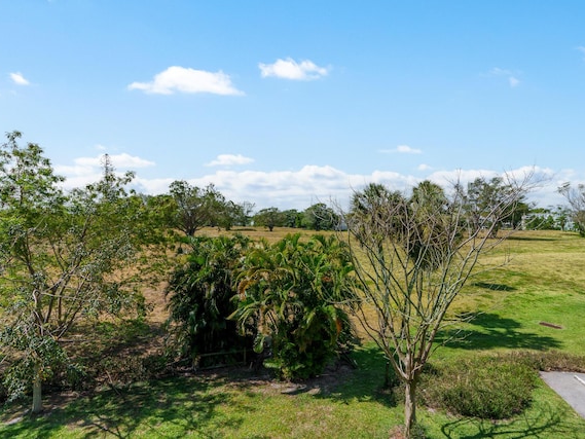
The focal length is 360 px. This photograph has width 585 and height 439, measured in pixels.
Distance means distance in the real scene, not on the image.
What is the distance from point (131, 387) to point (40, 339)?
388 cm

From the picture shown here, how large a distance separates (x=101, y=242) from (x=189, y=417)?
5642 millimetres

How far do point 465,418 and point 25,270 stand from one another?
485 inches

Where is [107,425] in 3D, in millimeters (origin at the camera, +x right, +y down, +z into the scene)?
(-4146, 4613, 8038)

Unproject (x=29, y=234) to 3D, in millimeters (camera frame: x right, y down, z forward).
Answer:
(-6975, 413, 9543)

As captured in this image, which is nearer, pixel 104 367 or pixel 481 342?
pixel 104 367

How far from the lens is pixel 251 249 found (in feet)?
35.9

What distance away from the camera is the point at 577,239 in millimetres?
51149

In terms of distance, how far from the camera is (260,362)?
11.1 m

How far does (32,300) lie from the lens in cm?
795

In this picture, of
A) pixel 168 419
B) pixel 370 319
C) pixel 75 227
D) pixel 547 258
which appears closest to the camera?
pixel 168 419

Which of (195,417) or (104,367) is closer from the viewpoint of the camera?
(195,417)

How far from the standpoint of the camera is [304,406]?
8728 millimetres

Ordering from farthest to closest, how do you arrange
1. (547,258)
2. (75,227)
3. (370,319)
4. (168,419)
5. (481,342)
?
(547,258)
(370,319)
(481,342)
(75,227)
(168,419)

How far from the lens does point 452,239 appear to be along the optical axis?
6.37 meters

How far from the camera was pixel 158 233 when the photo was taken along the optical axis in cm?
1236

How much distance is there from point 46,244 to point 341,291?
8.54 m

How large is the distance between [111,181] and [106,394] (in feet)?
20.6

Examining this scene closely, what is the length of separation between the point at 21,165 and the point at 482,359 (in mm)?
14728

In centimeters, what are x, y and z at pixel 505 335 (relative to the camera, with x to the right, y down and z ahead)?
(845, 462, 1399)

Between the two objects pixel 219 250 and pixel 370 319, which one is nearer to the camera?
pixel 219 250

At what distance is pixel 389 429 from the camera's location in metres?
7.59

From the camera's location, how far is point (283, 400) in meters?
9.07
